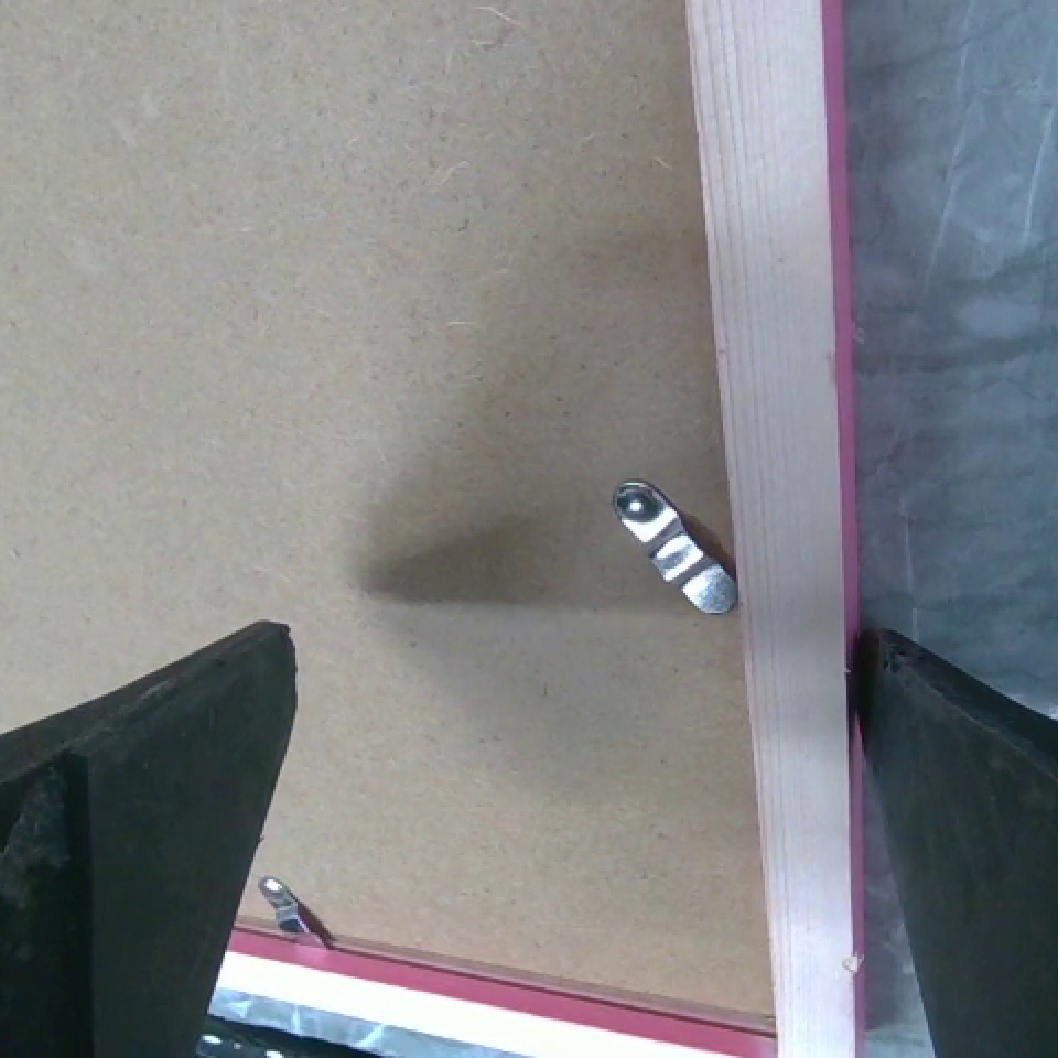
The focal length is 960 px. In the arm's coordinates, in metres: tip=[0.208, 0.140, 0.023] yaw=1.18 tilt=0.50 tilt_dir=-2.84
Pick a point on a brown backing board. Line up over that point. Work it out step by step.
Brown backing board: at (184, 336)
Going straight down, the gripper lands at: (598, 604)
Gap right in the picture ≈ -0.074 m
Gap up in the picture ≈ 0.039 m
Picture right, in the arm's axes = (cos(yaw), sin(yaw)) = (cos(1.18), sin(1.18)) = (0.381, 0.925)
Picture up, in the arm's axes = (-sin(yaw), cos(yaw)) = (-0.925, 0.381)
Move = gap right × picture right + gap up × picture up = -0.074 × (0.381, 0.925) + 0.039 × (-0.925, 0.381) = (-0.064, -0.054) m
Target = tip + move = (0.208, 0.140) + (-0.064, -0.054) = (0.144, 0.086) m
Distance to move = √((-0.064)² + (-0.054)²) = 0.084 m
Lined up before the move (within 0.02 m)? 0.084 ≥ 0.02, so no
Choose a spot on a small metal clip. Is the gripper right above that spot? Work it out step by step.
Small metal clip: at (684, 552)
Going straight down, the gripper lands at: (598, 604)
Gap right in the picture ≈ 0.014 m
Gap up in the picture ≈ 0.012 m
Picture right, in the arm's axes = (cos(yaw), sin(yaw)) = (cos(1.18), sin(1.18)) = (0.381, 0.925)
Picture up, in the arm's axes = (-sin(yaw), cos(yaw)) = (-0.925, 0.381)
Move = gap right × picture right + gap up × picture up = 0.014 × (0.381, 0.925) + 0.012 × (-0.925, 0.381) = (-0.006, 0.018) m
Target = tip + move = (0.208, 0.140) + (-0.006, 0.018) = (0.202, 0.158) m
Distance to move = √((-0.006)² + 0.018²) = 0.019 m
Lined up (within 0.02 m)? 0.019 < 0.02, so yes
